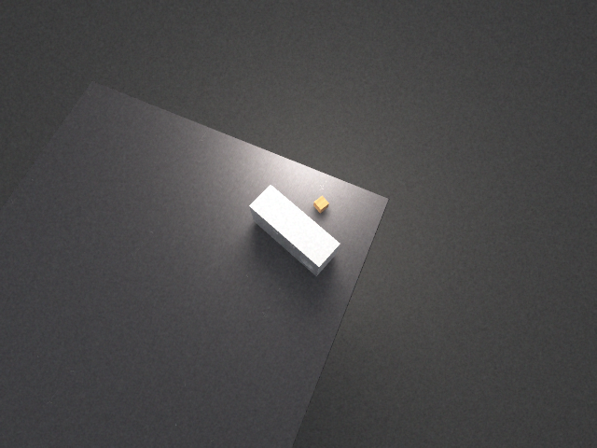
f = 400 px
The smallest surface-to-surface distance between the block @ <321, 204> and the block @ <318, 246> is 0.06 meters.
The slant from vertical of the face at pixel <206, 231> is 90 deg.
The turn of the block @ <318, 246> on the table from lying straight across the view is 42 deg.
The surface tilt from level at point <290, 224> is 0 deg.
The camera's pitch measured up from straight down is 18 deg.
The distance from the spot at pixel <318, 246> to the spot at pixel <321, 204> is 0.16 meters.
